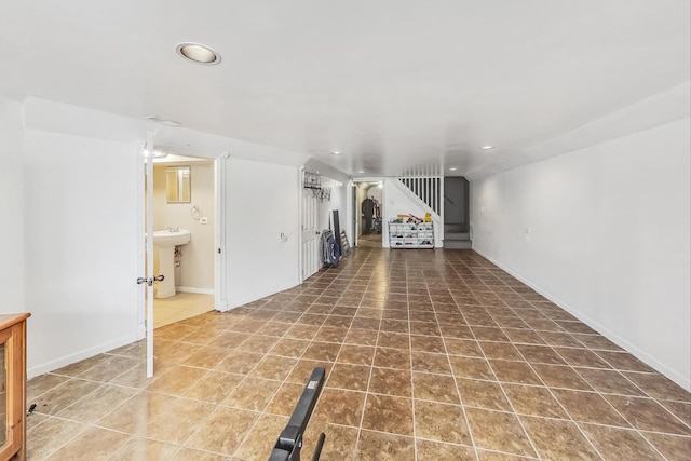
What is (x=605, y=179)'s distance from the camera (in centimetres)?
312

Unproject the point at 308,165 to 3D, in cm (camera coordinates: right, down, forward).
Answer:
(-67, -116, 525)

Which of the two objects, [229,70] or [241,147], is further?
[241,147]

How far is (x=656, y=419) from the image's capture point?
6.38 feet

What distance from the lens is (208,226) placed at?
187 inches

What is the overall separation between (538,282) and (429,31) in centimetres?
459

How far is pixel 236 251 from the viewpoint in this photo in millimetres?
4129

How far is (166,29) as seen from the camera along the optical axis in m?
1.36

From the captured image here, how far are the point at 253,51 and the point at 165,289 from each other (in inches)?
167

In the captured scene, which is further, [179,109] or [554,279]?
[554,279]

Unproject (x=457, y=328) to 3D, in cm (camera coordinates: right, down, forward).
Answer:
(129, 113, 339)

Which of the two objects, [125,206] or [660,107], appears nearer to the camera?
[660,107]

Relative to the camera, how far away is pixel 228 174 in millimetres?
3961

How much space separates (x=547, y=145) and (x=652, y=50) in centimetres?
240

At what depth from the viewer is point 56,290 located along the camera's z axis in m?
2.57

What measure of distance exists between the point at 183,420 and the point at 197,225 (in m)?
3.42

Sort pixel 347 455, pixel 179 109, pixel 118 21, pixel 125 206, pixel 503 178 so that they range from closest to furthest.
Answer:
pixel 118 21, pixel 347 455, pixel 179 109, pixel 125 206, pixel 503 178

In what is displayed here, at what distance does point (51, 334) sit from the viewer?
2.55 meters

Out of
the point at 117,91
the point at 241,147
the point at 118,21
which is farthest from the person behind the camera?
the point at 241,147

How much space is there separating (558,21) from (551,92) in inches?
39.5

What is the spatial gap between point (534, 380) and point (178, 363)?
306cm

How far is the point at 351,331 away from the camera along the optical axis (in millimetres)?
3338

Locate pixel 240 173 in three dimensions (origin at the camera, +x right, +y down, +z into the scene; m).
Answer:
(-1.47, -0.80, 4.11)
